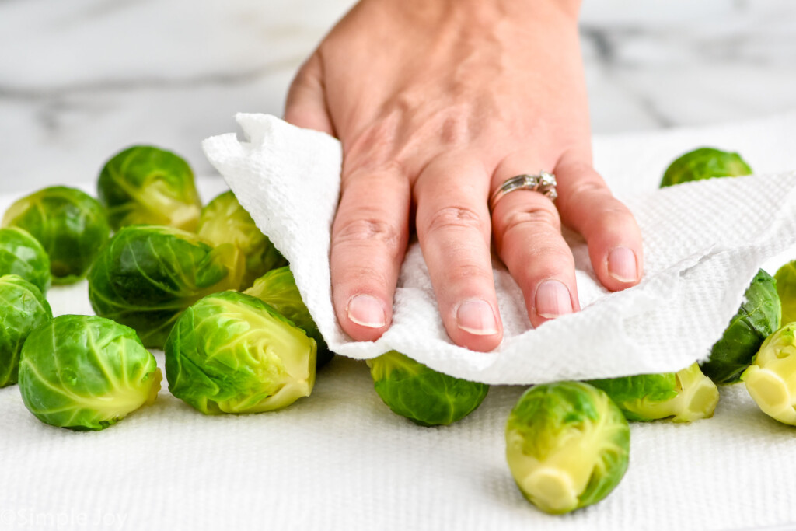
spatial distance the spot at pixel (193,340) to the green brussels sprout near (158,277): 4.0 cm
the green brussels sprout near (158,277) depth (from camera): 34.3 cm
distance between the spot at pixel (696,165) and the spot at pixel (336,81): 11.5 cm
